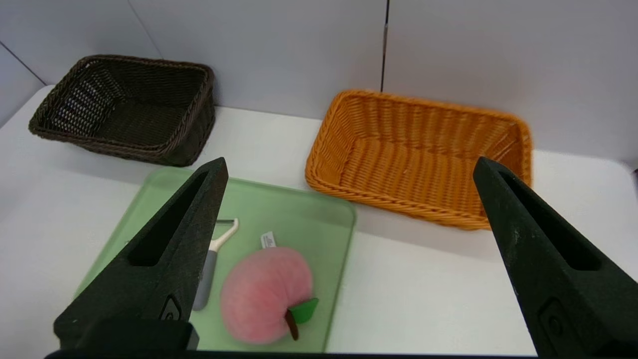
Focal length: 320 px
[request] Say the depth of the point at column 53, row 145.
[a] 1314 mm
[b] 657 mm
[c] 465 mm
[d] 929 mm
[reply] [b]
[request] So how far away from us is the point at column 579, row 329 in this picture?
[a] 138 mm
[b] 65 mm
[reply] [b]
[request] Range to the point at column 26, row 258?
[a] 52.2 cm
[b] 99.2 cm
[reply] [a]
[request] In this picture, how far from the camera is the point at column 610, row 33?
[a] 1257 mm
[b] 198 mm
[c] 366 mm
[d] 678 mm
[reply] [c]
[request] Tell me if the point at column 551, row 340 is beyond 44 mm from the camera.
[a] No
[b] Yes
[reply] [b]
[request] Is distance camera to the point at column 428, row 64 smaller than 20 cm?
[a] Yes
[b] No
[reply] [b]
